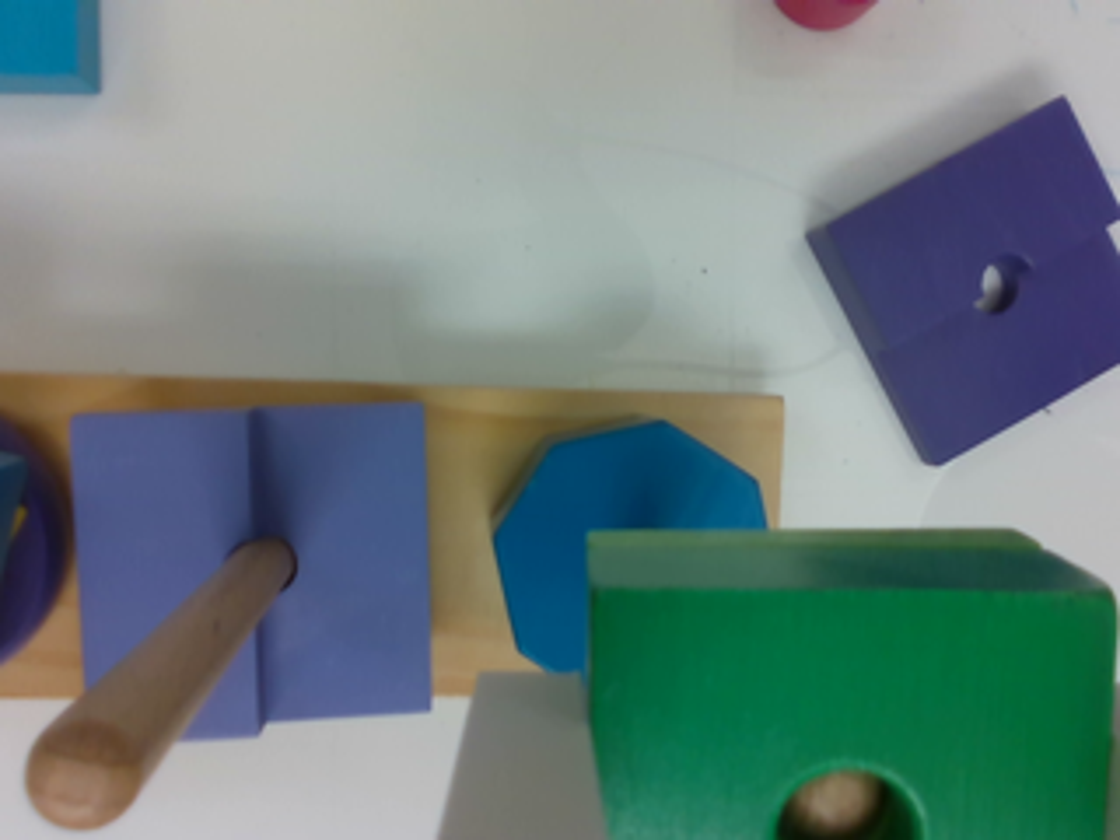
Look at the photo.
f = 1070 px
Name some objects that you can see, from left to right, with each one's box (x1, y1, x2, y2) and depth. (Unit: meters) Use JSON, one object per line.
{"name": "light blue block", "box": [0, 0, 102, 94], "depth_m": 0.281}
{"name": "wooden peg board", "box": [0, 374, 784, 696], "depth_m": 0.293}
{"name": "purple round block", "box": [0, 420, 66, 662], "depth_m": 0.269}
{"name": "light blue block", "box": [0, 452, 28, 581], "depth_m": 0.236}
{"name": "purple square block", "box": [74, 402, 430, 738], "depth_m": 0.249}
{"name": "blue octagonal block", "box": [494, 420, 766, 672], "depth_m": 0.269}
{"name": "purple square block", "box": [808, 98, 1120, 466], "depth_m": 0.306}

